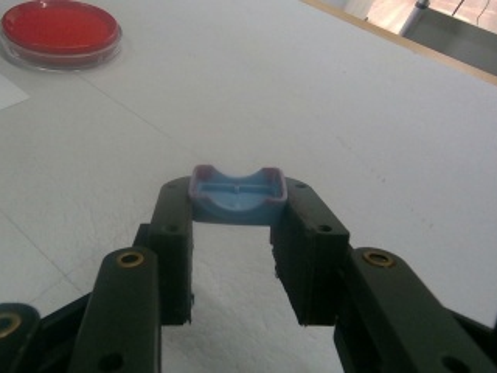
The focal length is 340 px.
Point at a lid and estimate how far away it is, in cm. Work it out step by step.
Position in the image: (58, 27)
Edges: (2, 27), (118, 27)
Size in the image = 118 - 2 = 116 px
Physical size ≈ 7.4 cm
Distance = focal length * physical size / size in the image = 340 * 7.4 / 116 = 21.7 cm
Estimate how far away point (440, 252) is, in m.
0.173
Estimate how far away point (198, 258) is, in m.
0.146
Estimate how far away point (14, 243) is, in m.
0.137
